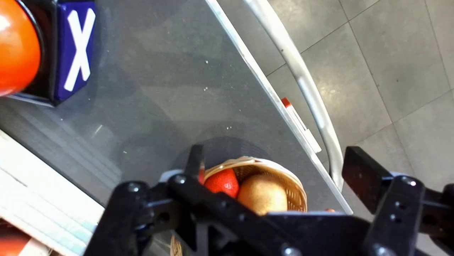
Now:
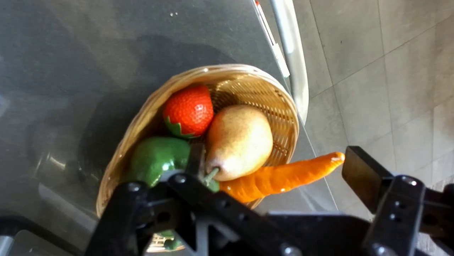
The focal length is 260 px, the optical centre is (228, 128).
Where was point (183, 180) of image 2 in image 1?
on the gripper
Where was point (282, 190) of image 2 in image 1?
hidden
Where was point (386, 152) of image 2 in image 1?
out of view
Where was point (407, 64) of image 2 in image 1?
out of view
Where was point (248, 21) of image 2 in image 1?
[280, 126]
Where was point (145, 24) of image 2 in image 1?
[211, 134]
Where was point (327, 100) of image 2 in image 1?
[388, 138]
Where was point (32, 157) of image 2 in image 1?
hidden
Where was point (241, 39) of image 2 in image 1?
[275, 138]
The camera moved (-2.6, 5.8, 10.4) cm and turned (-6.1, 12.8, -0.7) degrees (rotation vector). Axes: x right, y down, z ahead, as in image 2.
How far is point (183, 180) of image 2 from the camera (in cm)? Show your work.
Match in image 1: it moves with the camera, so can't triangulate
Depth by eye ≈ 11.4 cm
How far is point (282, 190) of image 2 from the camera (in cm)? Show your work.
Match in image 1: hidden, so can't triangulate
Depth by eye ≈ 23.7 cm
